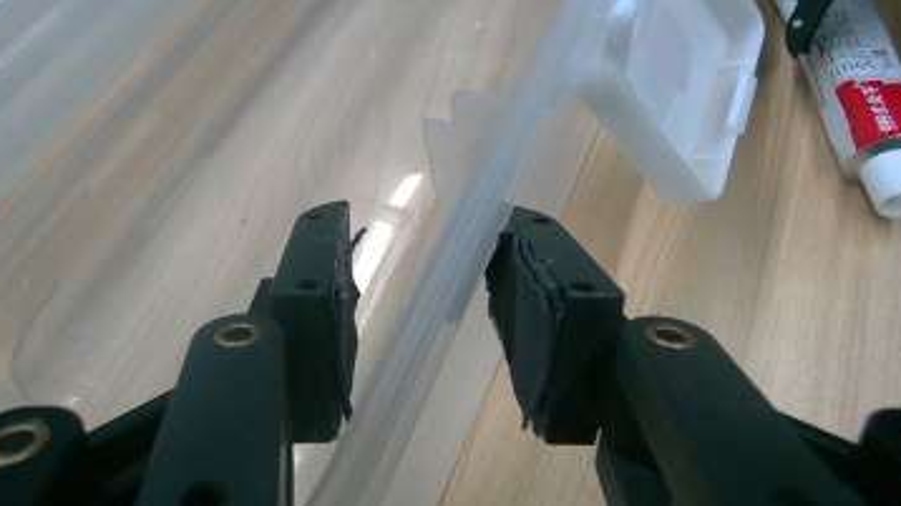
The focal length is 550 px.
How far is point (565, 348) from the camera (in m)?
0.078
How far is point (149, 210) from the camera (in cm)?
23.7
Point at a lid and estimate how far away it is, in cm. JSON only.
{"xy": [889, 169], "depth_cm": 16.4}
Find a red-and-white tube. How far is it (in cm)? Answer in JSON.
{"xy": [854, 69], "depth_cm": 18.4}
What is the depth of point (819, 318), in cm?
16.2
